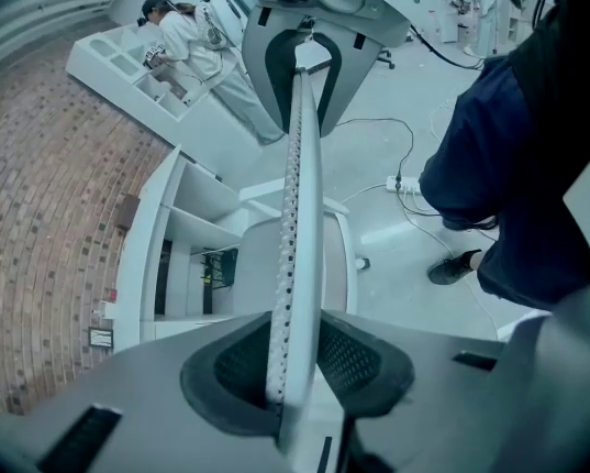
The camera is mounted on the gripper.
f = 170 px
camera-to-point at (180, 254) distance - 1021 mm
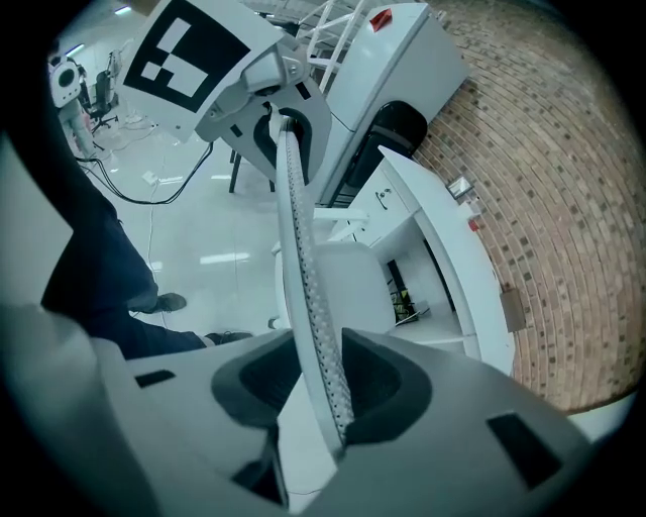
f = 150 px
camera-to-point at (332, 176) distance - 1002 mm
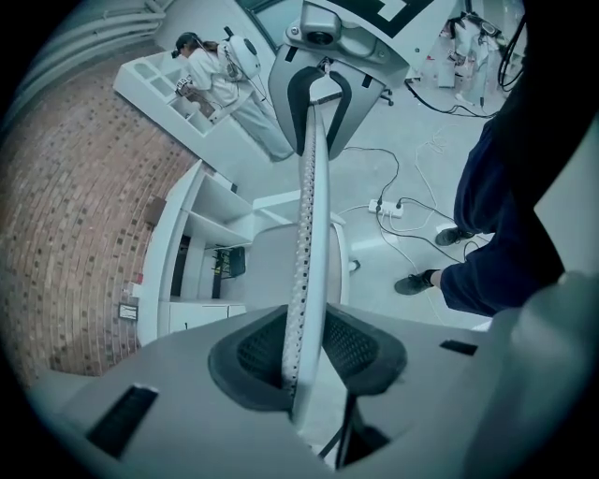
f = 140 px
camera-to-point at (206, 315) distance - 656 mm
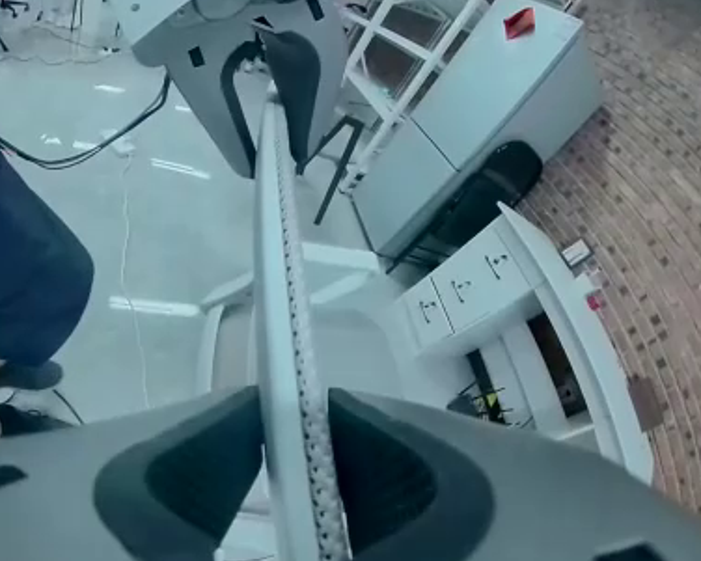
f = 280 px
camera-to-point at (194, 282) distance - 901 mm
